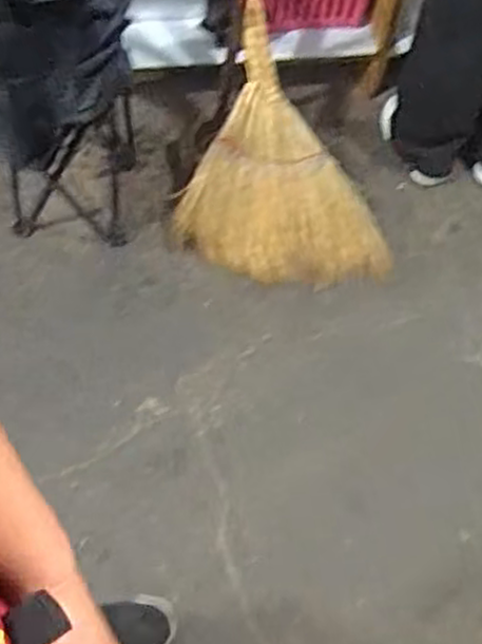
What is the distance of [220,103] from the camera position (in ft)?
6.242

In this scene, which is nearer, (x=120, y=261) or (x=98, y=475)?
(x=98, y=475)

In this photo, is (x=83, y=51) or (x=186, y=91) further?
(x=186, y=91)

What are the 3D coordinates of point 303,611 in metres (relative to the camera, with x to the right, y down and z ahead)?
(0.105, 0.492, 1.417)

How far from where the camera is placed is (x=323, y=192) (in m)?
1.681

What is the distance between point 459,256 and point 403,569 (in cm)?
67.3

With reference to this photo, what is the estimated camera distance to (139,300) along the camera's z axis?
1.690m

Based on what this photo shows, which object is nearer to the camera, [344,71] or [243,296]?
[243,296]

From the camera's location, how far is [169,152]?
5.983 ft

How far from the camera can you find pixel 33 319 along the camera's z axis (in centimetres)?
168.7

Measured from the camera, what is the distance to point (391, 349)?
64.47 inches

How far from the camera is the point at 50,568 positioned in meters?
0.545

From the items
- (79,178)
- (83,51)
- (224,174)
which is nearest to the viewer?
(83,51)

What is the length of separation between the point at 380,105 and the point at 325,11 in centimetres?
28.9

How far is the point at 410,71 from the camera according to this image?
1.759 m

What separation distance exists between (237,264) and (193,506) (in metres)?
0.511

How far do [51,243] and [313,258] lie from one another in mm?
573

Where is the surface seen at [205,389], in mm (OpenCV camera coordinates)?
(-72, 132, 1607)

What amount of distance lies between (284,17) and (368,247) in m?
0.542

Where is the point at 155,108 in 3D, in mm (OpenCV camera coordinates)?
(-213, -532, 1950)

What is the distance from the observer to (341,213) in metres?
1.699

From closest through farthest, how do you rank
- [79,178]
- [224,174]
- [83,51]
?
1. [83,51]
2. [224,174]
3. [79,178]

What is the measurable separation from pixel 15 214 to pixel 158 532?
2.438ft
